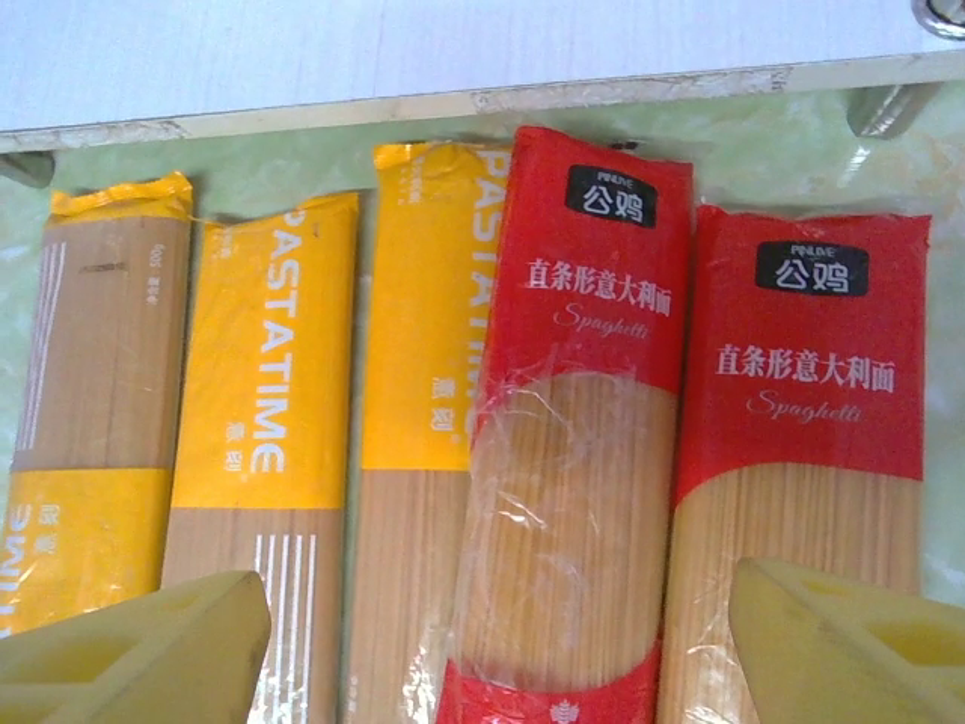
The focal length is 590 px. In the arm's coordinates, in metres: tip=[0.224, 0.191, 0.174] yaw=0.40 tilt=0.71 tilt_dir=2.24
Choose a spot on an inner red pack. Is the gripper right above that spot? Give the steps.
Inner red pack: at (573, 453)
Going straight down, the gripper lands at: (571, 546)
Error right in the picture ~ 0.003 m
Error up in the picture ~ 0.032 m
Picture right, in the arm's axes = (cos(yaw), sin(yaw)) = (cos(0.40), sin(0.40)) = (0.921, 0.389)
Picture up, in the arm's axes = (-sin(yaw), cos(yaw)) = (-0.389, 0.921)
Move = error right * picture right + error up * picture up = 0.003 * (0.921, 0.389) + 0.032 * (-0.389, 0.921) = (-0.010, 0.031) m
Target = tip + move = (0.224, 0.191) + (-0.010, 0.031) = (0.214, 0.222) m
Distance to move = sqrt((-0.010)**2 + 0.031**2) = 0.033 m
Lined up (within 0.02 m)? 0.033 >= 0.02, so no
